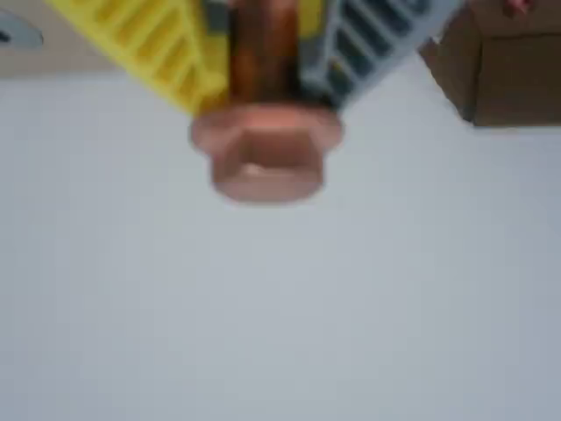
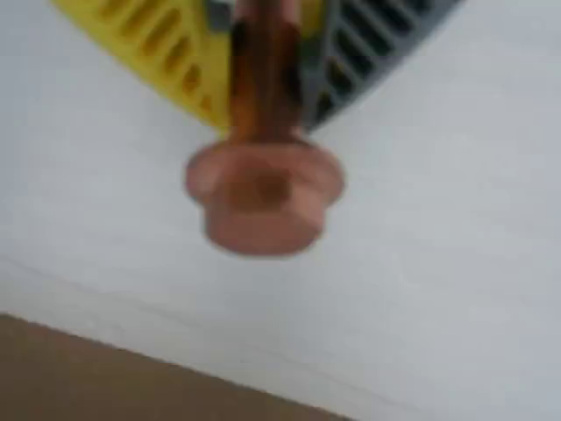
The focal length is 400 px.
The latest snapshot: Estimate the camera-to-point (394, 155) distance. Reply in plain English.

Point (394, 155) has a depth from the camera of 9.0 inches.

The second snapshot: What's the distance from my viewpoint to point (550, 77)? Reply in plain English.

Point (550, 77) sits 8.6 inches from the camera.

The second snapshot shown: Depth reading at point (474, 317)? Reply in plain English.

Looking through the camera, point (474, 317) is about 9.1 inches away.

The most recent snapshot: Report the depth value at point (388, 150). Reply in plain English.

The estimated depth of point (388, 150) from the camera is 9.0 inches.

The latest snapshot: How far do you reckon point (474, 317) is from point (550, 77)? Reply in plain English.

The real-world distance between point (474, 317) and point (550, 77) is approximately 5.5 inches.

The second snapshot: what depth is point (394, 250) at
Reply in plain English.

Relative to the camera, point (394, 250) sits at a depth of 9.0 inches.

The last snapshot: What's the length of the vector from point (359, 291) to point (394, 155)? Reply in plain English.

Point (359, 291) and point (394, 155) are 3.1 inches apart.

